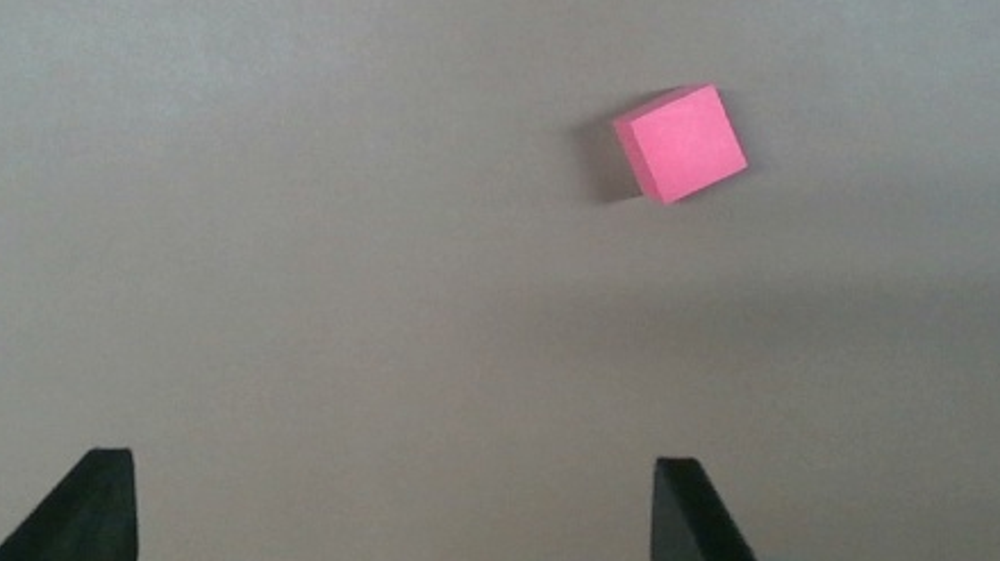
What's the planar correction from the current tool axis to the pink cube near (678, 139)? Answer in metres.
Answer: Move 0.156 metres right and 0.048 metres up.
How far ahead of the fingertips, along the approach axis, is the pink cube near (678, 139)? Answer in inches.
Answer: 16.1 inches ahead.
